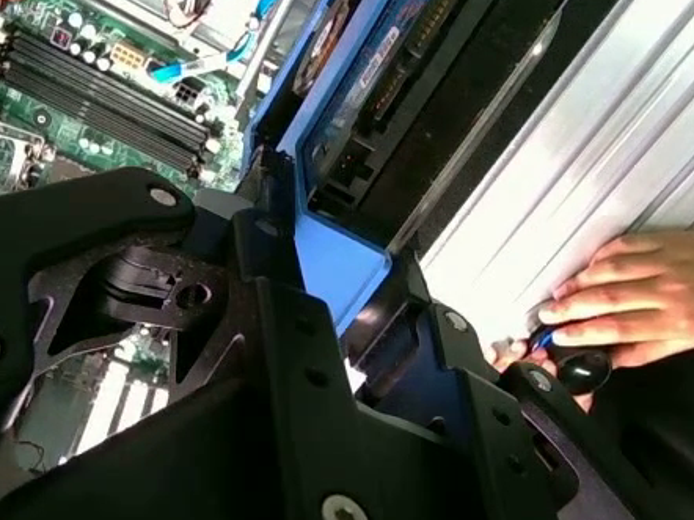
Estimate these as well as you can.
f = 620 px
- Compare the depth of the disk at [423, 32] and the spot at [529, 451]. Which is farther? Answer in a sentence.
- Of the disk at [423, 32] and the spot at [529, 451], the one sitting further away is the disk at [423, 32].
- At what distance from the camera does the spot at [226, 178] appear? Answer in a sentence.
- The spot at [226, 178] lies at roughly 41.6 centimeters from the camera.
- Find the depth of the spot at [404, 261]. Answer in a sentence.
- The distance from the camera to the spot at [404, 261] is 14.0 centimeters.
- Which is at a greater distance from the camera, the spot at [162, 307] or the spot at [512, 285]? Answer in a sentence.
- Ranking the spot at [162, 307] and the spot at [512, 285] by depth, the farther comes out as the spot at [512, 285].
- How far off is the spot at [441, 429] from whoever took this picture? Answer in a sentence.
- The camera sees the spot at [441, 429] at a depth of 10.0 centimeters.
